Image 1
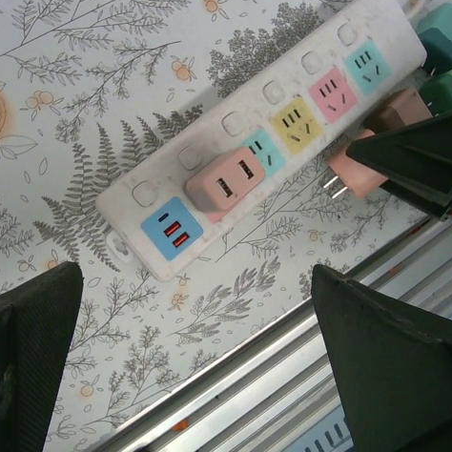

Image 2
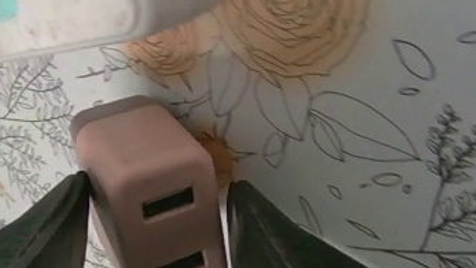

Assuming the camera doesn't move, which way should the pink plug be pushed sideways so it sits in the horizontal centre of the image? Right
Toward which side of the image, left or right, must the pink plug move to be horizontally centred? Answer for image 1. Left
